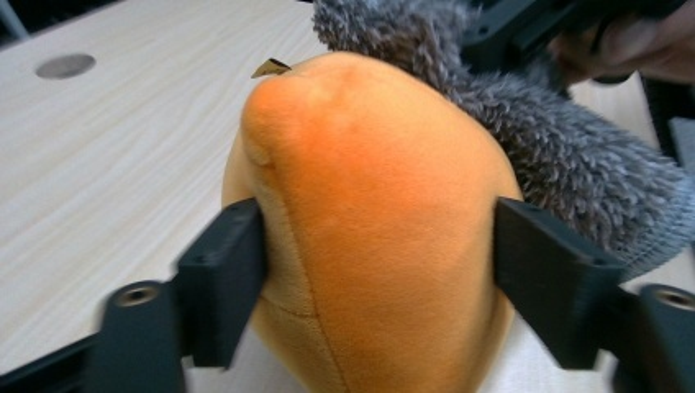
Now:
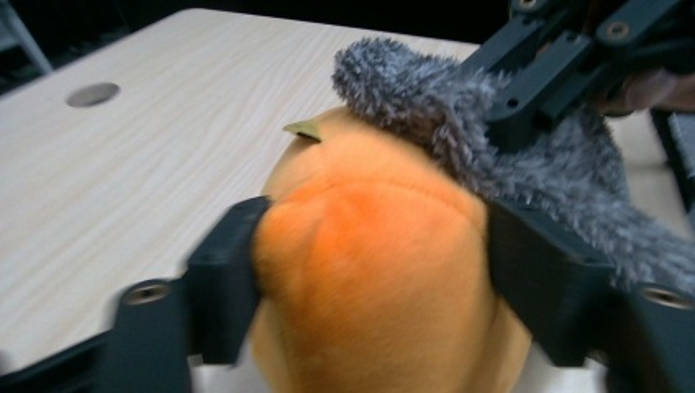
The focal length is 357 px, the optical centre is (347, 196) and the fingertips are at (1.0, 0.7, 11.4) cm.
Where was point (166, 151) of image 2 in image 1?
[142, 129]
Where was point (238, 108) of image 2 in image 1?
[222, 87]
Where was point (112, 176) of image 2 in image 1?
[82, 153]
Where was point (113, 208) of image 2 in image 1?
[82, 188]
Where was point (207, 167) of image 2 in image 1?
[186, 148]
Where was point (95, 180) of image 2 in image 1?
[63, 157]
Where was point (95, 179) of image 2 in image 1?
[64, 156]
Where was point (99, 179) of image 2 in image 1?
[67, 156]
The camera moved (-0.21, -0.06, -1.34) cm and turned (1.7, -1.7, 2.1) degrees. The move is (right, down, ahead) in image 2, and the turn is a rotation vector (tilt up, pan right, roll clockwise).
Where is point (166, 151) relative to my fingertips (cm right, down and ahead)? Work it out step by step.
Match in image 1: (142, 129)
Lens distortion: small
Corrected for the turn = (142, 129) rotated by (-1.7, 1.7, -2.1) degrees = (155, 148)
Parallax in x = 155 - 166 = -11 px
Pixels from centre = 155 - 347 = -192 px
Depth = (focal length * move right - pixels from centre * move ahead) / parallax = (357 * (-0.21) - (-192) * (-1.34)) / (-11) = (-74.97 - 257.28) / (-11) = -332.25 / (-11) = 30.2 cm
Right of the camera = (x - centre x) * depth / focal length = (166 - 347) * 30.2 / 357 = -15.3 cm
Down from the camera = (y - centre y) * depth / focal length = (151 - 196) * 30.2 / 357 = -3.8 cm
From the fingertips = (right, down, depth) - fingertips = (-15.3, -3.8, 30.2) - (1.0, 0.7, 11.4) = (-16.3, -4.5, 18.8) cm
Between the fingers? no
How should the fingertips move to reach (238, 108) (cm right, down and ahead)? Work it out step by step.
Match in image 1: (222, 87)
Lens distortion: small
Corrected for the turn = (222, 87) rotated by (-1.7, 1.7, -2.1) degrees = (231, 104)
Parallax in x = 231 - 238 = -7 px, too small to triangulate
Depth ~ 33.6 cm
Right of the camera = (x - centre x) * depth / focal length = (238 - 347) * 33.6 / 357 = -10.3 cm
Down from the camera = (y - centre y) * depth / focal length = (108 - 196) * 33.6 / 357 = -8.3 cm
From the fingertips = (right, down, depth) - fingertips = (-10.3, -8.3, 33.6) - (1.0, 0.7, 11.4) = (-11.3, -9.0, 22.2) cm
Between the fingers? no
